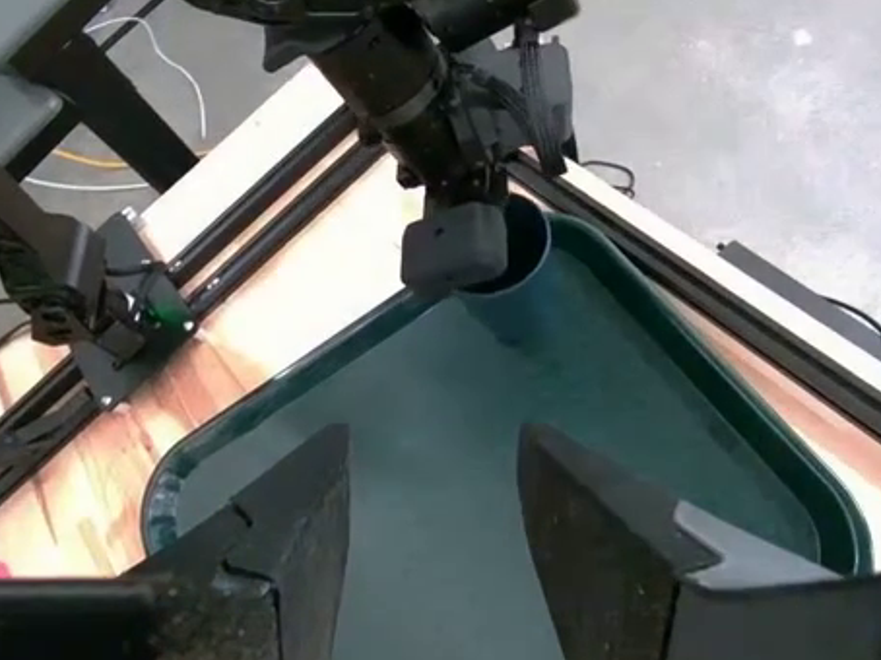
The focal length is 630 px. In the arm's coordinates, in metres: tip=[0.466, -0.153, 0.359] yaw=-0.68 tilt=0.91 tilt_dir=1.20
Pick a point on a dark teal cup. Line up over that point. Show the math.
Dark teal cup: at (521, 307)
Where the gripper would land: (598, 615)
Offset right in the image ~ -0.023 m
Offset up in the image ~ 0.236 m
Image right, in the arm's axes = (cos(yaw), sin(yaw)) = (cos(-0.68), sin(-0.68)) = (0.778, -0.629)
Image up, in the arm's axes = (-sin(yaw), cos(yaw)) = (0.629, 0.778)
Move = offset right * image right + offset up * image up = -0.023 * (0.778, -0.629) + 0.236 * (0.629, 0.778) = (0.131, 0.198) m
Goal = tip + move = (0.466, -0.153) + (0.131, 0.198) = (0.597, 0.045) m
Distance to move = sqrt(0.131**2 + 0.198**2) = 0.237 m
Lined up to begin with (within 0.02 m)? 0.237 >= 0.02, so no
